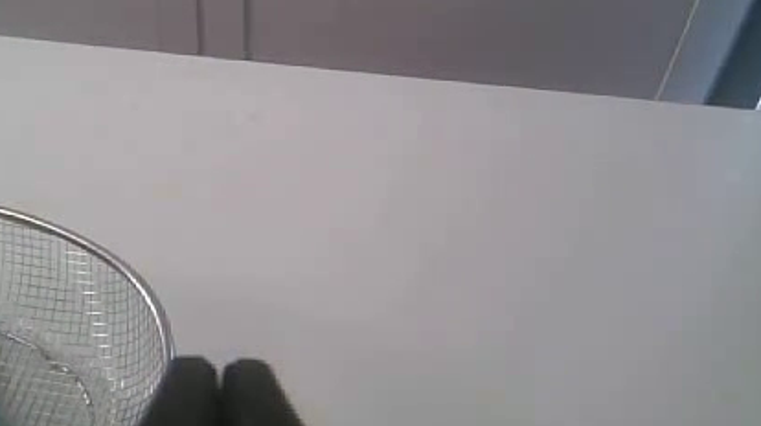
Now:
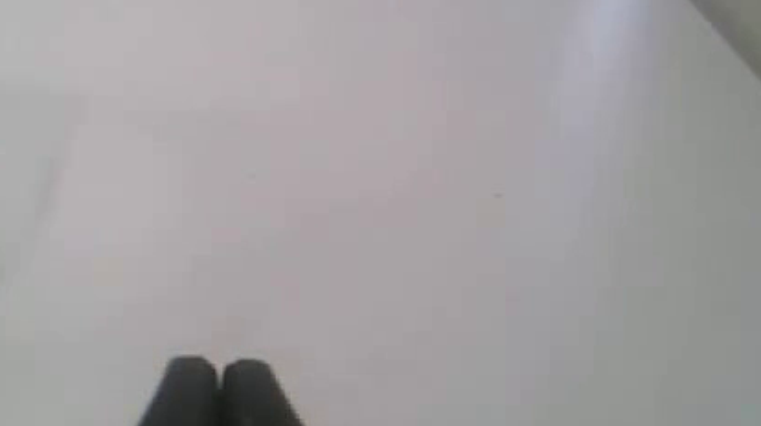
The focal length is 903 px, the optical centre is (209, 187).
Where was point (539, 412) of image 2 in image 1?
out of view
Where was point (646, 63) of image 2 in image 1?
out of view
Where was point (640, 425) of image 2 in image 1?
out of view
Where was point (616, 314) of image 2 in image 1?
out of view
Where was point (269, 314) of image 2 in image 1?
out of view
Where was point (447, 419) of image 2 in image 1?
out of view
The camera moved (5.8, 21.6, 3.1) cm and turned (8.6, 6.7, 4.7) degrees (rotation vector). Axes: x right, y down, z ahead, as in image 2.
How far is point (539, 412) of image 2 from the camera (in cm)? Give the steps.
Same point in image 1: out of view, so can't triangulate
Depth ≈ 32.8 cm
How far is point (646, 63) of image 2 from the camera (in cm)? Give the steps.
Same point in image 1: out of view, so can't triangulate
Depth ≈ 54.1 cm
